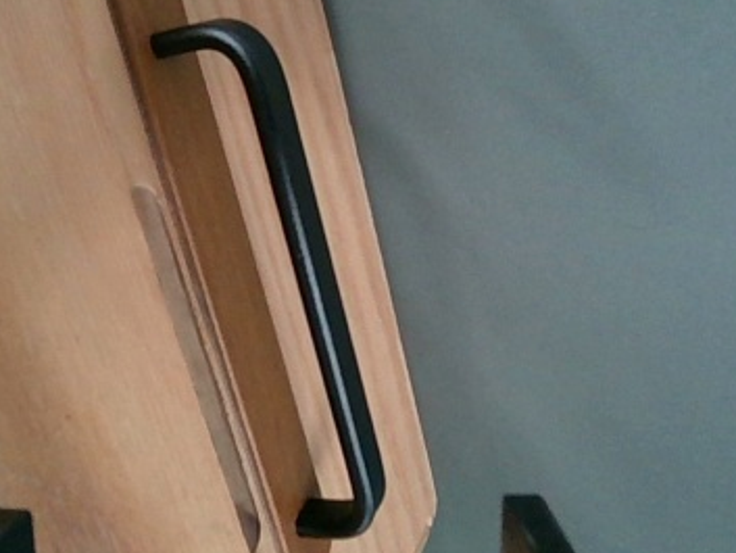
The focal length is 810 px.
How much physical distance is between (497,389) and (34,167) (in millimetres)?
265

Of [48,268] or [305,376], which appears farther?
[305,376]

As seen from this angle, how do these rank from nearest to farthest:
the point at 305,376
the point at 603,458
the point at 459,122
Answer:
the point at 305,376, the point at 459,122, the point at 603,458

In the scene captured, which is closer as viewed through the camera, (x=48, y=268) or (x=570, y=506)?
(x=48, y=268)

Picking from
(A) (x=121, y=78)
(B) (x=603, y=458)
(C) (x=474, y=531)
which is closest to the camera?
(A) (x=121, y=78)

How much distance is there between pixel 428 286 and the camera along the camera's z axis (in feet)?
1.22

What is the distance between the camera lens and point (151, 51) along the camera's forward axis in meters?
0.21

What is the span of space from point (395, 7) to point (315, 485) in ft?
0.62

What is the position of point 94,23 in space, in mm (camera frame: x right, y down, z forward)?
(-66, -61, 187)

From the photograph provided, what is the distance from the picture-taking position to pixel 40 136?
0.547ft

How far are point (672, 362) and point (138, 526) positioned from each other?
24.1 centimetres

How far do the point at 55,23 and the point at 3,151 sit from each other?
0.118ft

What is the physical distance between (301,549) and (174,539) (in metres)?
0.08

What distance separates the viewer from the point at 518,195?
1.110 ft

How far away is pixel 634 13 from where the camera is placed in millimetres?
294

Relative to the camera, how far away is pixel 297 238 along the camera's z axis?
8.59 inches

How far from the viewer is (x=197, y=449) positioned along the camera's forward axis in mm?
214

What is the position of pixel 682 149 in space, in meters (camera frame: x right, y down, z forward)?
(0.118, -0.048, 0.309)

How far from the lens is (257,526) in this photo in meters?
0.25

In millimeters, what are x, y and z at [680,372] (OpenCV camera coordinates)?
(130, 40, 348)

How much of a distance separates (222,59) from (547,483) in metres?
0.26

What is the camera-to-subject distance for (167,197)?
0.21 meters

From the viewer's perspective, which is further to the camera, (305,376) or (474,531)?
(474,531)
